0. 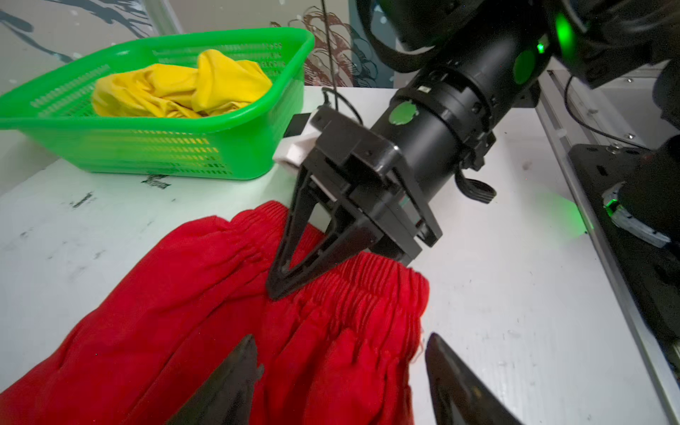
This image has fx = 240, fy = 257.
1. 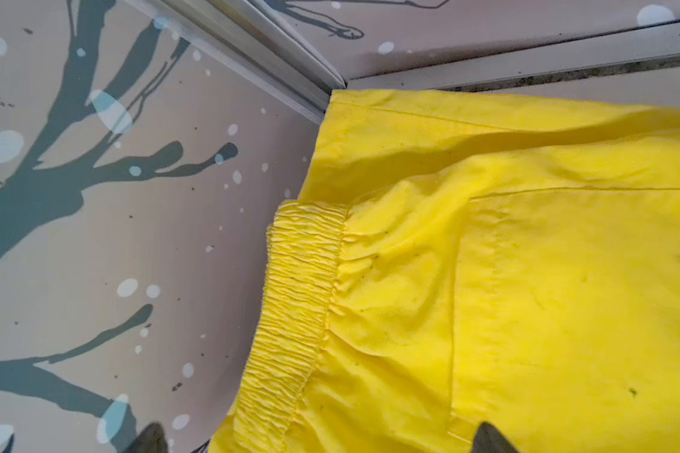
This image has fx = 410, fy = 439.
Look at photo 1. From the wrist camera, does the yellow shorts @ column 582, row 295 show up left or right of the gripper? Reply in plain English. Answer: For alignment with the yellow shorts @ column 582, row 295, the direction of travel is right.
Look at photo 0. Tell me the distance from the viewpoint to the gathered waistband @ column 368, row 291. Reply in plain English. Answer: The range from the camera to the gathered waistband @ column 368, row 291 is 5.3 inches.
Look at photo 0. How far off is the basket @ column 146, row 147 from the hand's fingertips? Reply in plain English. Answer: The basket @ column 146, row 147 sits 11.6 inches from the gripper's fingertips.
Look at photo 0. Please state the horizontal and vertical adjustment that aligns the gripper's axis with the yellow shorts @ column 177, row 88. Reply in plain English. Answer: For the TCP to aim directly at the yellow shorts @ column 177, row 88, the required in-plane correction is 7.0 inches left and 3.1 inches up.
